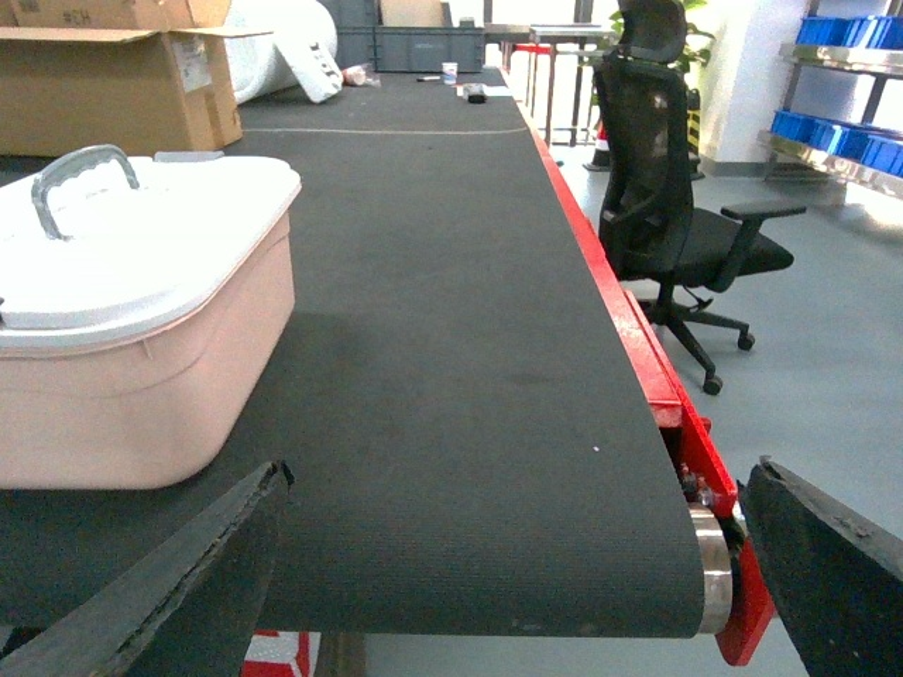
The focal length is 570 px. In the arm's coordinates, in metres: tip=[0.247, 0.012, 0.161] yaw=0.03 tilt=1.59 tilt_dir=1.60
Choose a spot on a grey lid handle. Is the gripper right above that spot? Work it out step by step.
Grey lid handle: pixel (71, 165)
Spot straight below the gripper: below the picture
Error right in the picture ≈ -0.285 m
Error up in the picture ≈ 0.326 m
Picture right, in the arm's axes = (cos(yaw), sin(yaw)) = (cos(0.03), sin(0.03)) = (1.000, 0.030)
Picture up, in the arm's axes = (-sin(yaw), cos(yaw)) = (-0.030, 1.000)
Move = error right × picture right + error up × picture up = -0.285 × (1.000, 0.030) + 0.326 × (-0.030, 1.000) = (-0.295, 0.317) m
New position = tip + move = (0.247, 0.012) + (-0.295, 0.317) = (-0.048, 0.329) m
Length of the move = √((-0.295)² + 0.317²) = 0.433 m
Lined up (within 0.02 m)? 0.433 ≥ 0.02, so no
